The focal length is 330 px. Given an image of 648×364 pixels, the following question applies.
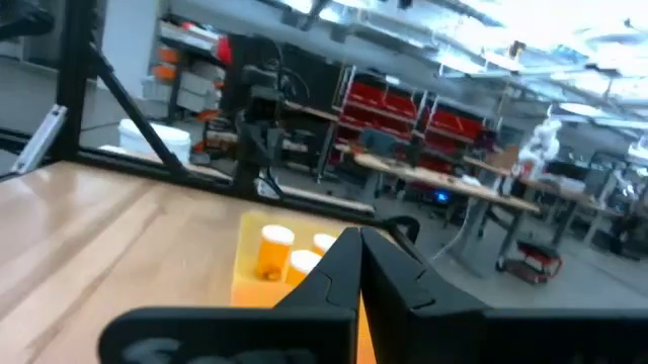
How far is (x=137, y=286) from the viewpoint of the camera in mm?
371

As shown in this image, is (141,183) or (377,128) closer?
(141,183)

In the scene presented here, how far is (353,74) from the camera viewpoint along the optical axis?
4120 mm

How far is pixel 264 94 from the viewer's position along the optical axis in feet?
1.752

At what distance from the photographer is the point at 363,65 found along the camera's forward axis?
4831 millimetres

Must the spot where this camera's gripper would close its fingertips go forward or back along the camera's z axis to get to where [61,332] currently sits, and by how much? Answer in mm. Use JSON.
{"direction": "forward", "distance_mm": 178}

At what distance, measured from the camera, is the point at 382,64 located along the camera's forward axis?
4828 mm

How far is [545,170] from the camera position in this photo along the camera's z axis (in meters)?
3.176

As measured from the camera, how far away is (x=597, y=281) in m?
3.880

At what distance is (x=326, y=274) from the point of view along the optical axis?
7.1 cm

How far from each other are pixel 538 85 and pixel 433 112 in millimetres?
1849

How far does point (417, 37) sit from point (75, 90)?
188.30 inches

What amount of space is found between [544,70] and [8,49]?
7436 millimetres

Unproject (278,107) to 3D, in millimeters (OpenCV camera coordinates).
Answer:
(-78, -128, 550)

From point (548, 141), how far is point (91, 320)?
11.972ft

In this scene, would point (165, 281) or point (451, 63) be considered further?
point (451, 63)

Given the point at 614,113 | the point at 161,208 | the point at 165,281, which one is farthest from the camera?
the point at 614,113

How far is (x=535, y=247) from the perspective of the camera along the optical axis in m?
3.321

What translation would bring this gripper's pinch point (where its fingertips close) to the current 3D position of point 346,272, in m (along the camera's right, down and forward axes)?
(-0.006, 0.001, -0.037)

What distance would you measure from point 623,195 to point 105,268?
595.9 centimetres

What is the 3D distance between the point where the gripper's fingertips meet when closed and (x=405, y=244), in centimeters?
64.6

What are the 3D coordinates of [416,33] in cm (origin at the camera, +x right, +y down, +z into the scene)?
(129.2, -213.5, 463.0)

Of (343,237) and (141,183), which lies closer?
(343,237)

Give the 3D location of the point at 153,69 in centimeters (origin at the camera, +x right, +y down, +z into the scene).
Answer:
(-126.2, -84.1, 238.2)

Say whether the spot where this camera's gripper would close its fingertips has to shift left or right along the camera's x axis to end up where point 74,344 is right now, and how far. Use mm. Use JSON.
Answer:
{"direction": "left", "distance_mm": 227}

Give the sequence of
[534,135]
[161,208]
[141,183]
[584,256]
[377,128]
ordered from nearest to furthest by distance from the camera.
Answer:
[161,208] → [141,183] → [534,135] → [377,128] → [584,256]

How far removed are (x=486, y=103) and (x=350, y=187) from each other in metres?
2.911
